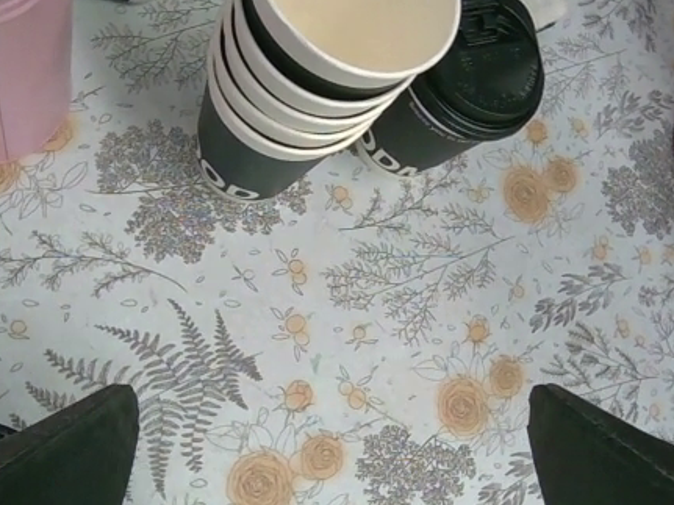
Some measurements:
Input: Is pixel (68,57) located more distant from the camera compared to pixel (358,404)? Yes or no?
Output: No.
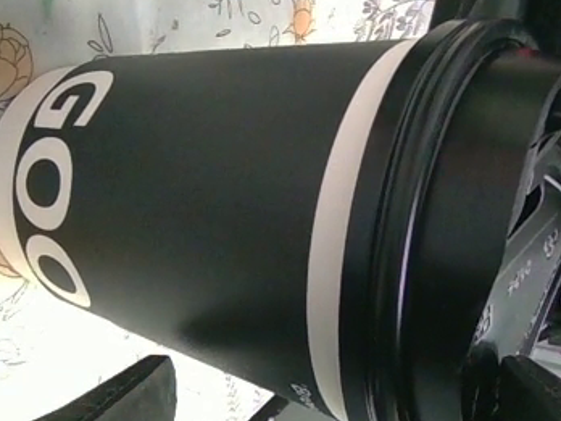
Input: Is pixel (45,170) located more distant from the camera compared to pixel (224,289)? Yes or no?
Output: Yes.
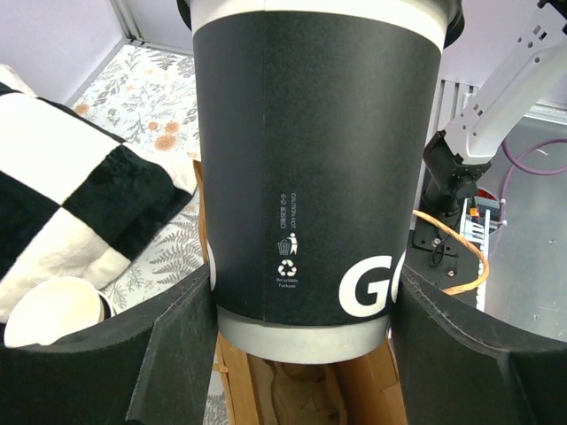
Input: Is pixel (181,305) located more distant from the camera compared to pixel (160,65)? Yes or no?
Output: No.
